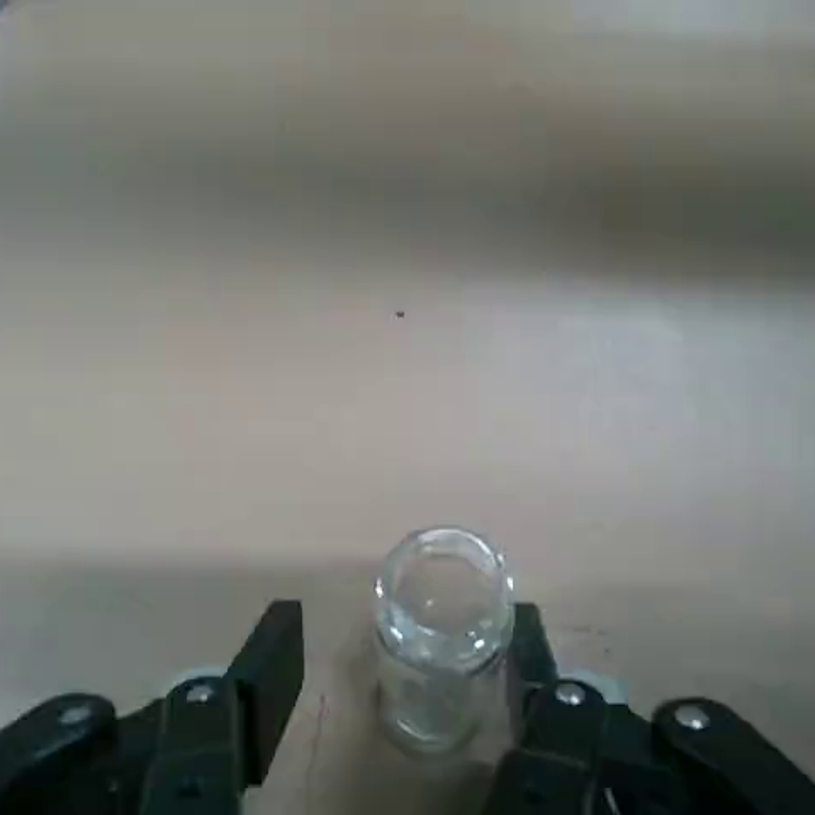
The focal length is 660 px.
[request] Would you mind estimating how wide the vial is? Measure in centimeters. Digits only.
[reply] 2.6
[request] Tell me the distance from the camera to the vial. Measure in centimeters. Digits only.
[reply] 13.8
